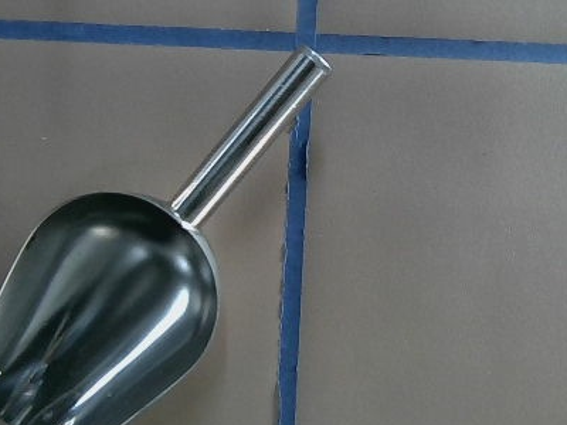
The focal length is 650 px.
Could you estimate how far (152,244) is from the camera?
1.010 feet

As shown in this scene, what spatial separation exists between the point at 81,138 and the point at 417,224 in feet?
0.607

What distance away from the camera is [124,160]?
350mm

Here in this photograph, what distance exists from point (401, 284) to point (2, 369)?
8.11 inches

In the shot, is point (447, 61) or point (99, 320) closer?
point (99, 320)

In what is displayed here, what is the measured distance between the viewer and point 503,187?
0.349 meters

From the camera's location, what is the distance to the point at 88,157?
1.148 feet

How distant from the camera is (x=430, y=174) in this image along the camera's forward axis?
1.145 ft

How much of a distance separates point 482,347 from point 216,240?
0.500 ft

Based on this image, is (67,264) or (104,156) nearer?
(67,264)

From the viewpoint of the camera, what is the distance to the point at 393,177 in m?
0.349

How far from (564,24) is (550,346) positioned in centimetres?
17.1

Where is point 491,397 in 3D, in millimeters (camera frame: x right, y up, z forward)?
(110, -98, 344)

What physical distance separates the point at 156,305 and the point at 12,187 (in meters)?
0.109

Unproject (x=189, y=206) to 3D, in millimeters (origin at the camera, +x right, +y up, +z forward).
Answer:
(-44, 3, 302)

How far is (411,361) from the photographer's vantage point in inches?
13.58

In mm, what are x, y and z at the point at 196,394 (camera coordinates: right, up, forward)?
(-46, -97, 344)

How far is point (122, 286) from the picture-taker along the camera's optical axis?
308mm

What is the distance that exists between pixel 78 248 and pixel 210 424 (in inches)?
4.63

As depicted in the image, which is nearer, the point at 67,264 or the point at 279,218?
the point at 67,264

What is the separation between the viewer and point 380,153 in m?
0.349
